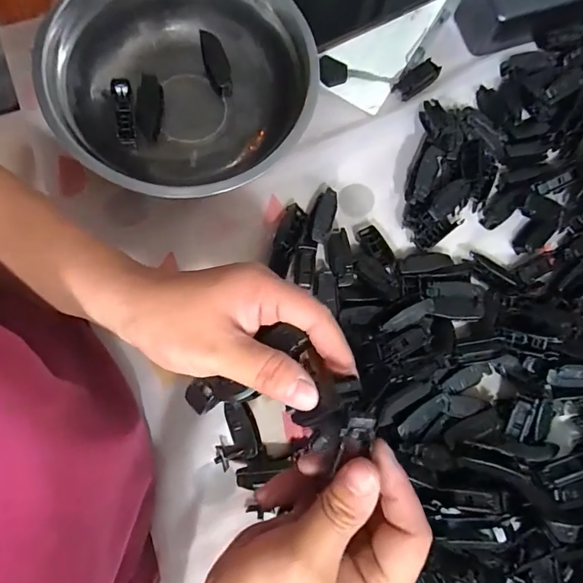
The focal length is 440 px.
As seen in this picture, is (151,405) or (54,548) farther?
(151,405)

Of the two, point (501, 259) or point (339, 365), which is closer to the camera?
point (339, 365)

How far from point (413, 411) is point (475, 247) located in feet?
0.533

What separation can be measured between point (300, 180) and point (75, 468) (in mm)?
270

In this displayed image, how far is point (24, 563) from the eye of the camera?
174 millimetres

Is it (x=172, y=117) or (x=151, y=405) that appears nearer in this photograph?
(x=151, y=405)

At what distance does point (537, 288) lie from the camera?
37.3 cm

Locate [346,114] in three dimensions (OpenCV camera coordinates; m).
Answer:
(0.050, -0.160, 0.398)

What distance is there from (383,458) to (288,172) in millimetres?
254

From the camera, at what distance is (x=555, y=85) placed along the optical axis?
1.323 feet

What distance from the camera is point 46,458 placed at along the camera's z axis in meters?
0.193

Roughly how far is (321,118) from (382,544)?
332mm

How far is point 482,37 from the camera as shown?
395mm

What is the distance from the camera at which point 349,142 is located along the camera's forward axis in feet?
1.267

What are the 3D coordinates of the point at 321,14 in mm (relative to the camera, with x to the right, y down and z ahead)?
(30, -272, 432)

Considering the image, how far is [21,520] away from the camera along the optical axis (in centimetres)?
17.7

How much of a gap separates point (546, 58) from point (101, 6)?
393 millimetres

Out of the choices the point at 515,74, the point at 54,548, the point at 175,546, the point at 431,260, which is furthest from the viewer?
the point at 515,74

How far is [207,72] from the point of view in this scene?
1.298 feet

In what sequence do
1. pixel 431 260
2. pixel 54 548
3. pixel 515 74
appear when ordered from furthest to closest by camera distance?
pixel 515 74 → pixel 431 260 → pixel 54 548

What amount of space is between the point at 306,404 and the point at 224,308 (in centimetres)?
5.9

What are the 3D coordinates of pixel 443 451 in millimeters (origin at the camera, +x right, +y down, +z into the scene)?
(116, 121, 334)

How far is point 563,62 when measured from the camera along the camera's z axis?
0.405 meters
